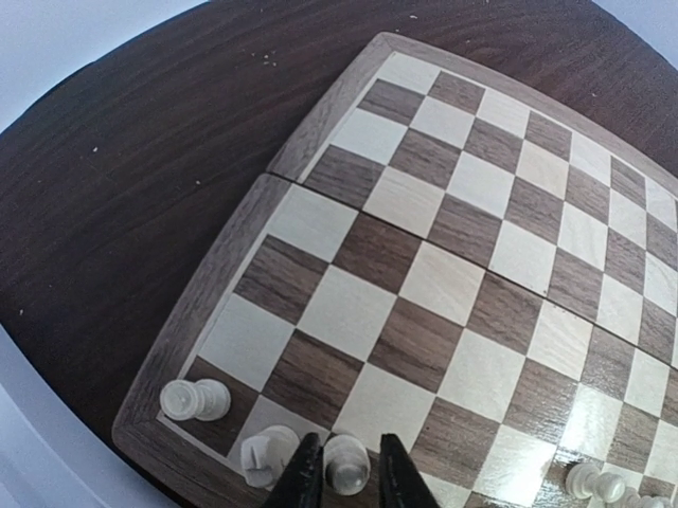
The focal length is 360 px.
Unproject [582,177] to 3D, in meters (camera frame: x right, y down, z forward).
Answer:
(0.134, -0.050, 0.171)

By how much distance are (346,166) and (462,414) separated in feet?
0.40

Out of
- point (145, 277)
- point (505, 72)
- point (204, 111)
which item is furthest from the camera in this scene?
point (505, 72)

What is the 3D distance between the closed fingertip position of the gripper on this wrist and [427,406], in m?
0.05

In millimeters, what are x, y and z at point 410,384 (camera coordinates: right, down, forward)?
(24, 47, 131)

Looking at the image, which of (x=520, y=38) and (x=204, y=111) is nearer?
(x=204, y=111)

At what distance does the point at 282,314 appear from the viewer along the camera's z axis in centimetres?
14.0

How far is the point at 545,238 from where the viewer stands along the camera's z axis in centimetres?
15.5

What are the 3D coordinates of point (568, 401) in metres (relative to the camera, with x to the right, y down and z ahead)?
(0.095, 0.060, 0.127)

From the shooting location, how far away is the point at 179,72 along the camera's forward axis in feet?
0.76

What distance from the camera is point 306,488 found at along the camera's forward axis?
0.215 feet

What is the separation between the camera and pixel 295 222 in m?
0.15

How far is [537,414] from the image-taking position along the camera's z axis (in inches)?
4.95

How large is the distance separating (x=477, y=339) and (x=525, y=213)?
0.227 feet

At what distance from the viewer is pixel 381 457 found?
0.08 m

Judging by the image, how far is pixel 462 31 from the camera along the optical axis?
0.842 ft

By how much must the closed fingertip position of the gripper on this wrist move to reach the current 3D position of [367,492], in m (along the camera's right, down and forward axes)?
(0.006, 0.033, 0.022)

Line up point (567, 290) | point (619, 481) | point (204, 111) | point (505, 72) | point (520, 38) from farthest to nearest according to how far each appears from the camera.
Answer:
point (520, 38) > point (505, 72) > point (204, 111) > point (567, 290) > point (619, 481)

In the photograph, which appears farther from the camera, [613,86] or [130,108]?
[613,86]

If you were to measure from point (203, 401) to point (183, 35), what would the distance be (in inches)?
12.20

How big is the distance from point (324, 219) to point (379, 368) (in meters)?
0.07

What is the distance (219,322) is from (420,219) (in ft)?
0.32

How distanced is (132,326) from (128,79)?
21.2 centimetres

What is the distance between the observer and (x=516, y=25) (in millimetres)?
269

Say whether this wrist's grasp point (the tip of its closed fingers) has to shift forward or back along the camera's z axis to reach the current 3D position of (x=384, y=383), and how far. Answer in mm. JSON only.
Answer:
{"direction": "forward", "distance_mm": 38}

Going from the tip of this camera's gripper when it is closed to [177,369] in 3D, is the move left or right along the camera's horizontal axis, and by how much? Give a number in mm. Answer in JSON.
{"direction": "left", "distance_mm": 71}

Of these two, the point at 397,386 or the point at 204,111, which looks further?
the point at 204,111
